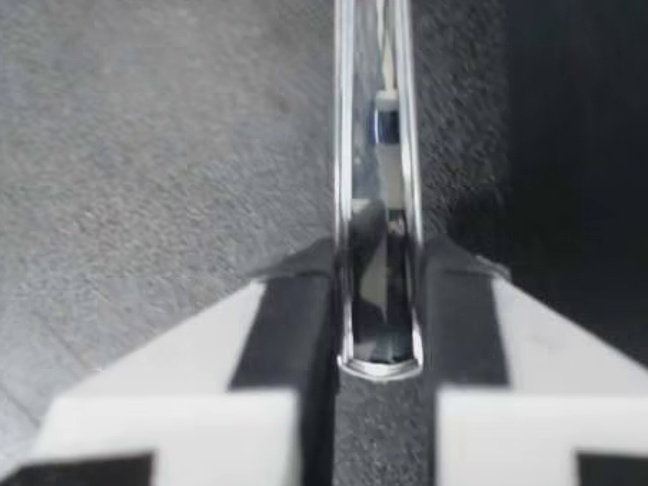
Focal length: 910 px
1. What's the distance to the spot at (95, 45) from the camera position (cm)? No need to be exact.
20 centimetres
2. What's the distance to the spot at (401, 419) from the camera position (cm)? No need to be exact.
19 centimetres
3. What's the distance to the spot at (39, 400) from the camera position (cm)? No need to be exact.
23 centimetres
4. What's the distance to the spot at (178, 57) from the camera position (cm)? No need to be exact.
19 centimetres
